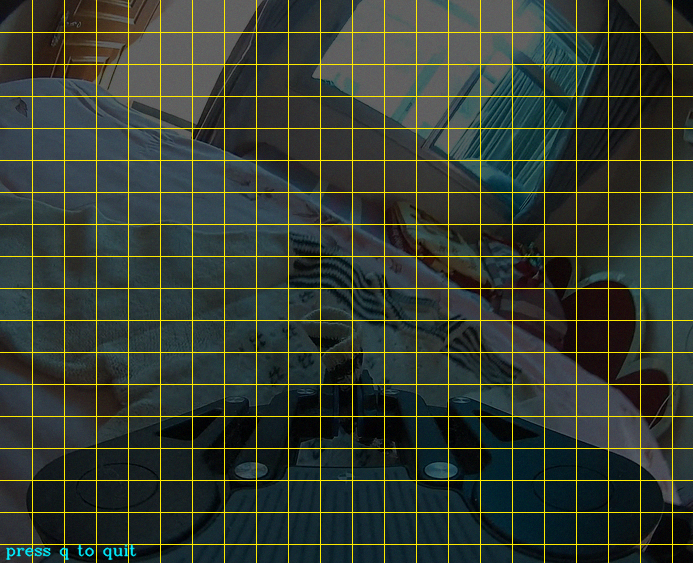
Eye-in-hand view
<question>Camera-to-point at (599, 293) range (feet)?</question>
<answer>4.6</answer>
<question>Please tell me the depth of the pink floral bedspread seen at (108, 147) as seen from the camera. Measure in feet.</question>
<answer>0.9</answer>
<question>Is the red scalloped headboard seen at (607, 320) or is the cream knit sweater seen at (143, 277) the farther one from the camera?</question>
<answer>red scalloped headboard</answer>
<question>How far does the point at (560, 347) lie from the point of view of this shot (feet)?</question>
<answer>4.4</answer>
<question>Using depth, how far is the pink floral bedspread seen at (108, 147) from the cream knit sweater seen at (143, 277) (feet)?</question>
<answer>0.8</answer>
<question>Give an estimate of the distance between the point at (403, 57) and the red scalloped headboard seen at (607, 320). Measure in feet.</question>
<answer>6.1</answer>
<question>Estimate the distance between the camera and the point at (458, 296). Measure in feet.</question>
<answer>1.5</answer>
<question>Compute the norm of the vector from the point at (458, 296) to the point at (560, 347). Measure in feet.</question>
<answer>4.2</answer>
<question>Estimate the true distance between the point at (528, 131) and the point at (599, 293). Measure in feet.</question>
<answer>4.1</answer>
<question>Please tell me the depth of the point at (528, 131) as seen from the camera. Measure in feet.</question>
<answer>5.9</answer>
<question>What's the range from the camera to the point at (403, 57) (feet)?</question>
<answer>4.8</answer>
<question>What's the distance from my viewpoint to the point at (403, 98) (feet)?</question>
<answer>5.4</answer>
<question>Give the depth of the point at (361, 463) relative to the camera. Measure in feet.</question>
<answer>0.6</answer>
